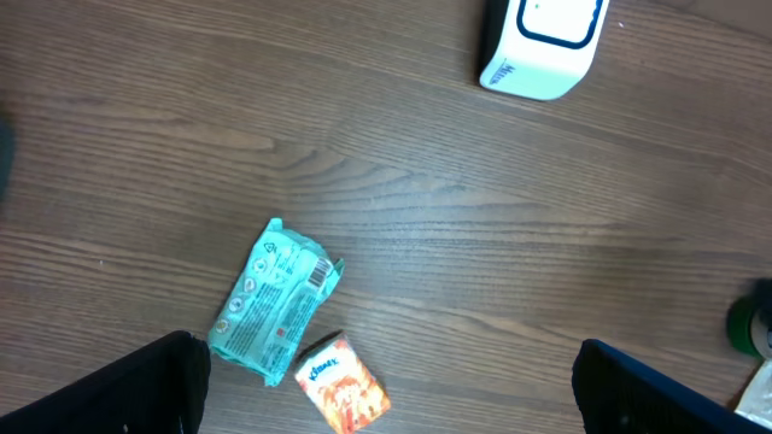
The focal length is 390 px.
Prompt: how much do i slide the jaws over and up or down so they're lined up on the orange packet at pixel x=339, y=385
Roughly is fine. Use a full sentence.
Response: Relative to where the gripper currently aims, the orange packet at pixel x=339, y=385 lies 4 centimetres left and 20 centimetres down.

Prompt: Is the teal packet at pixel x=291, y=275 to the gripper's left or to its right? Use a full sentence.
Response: The teal packet at pixel x=291, y=275 is positioned to the gripper's left.

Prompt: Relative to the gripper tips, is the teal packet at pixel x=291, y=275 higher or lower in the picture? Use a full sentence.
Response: In the picture, the teal packet at pixel x=291, y=275 appears higher than the gripper tips.

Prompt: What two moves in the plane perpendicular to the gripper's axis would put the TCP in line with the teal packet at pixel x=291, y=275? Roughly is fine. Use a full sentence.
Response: Aligning the claw with the teal packet at pixel x=291, y=275 in gripper coordinates takes 8 centimetres left and 12 centimetres down.

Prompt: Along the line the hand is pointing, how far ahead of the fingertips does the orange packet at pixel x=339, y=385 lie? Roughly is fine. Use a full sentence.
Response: Only counting the approach direction, the orange packet at pixel x=339, y=385 is forward of the fingertip plane by 16 centimetres.

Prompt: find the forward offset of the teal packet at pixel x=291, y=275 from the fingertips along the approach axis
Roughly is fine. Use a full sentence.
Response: The along-axis distance from the fingertips to the teal packet at pixel x=291, y=275 works out to 21 centimetres.

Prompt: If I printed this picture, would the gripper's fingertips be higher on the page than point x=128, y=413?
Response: Yes.

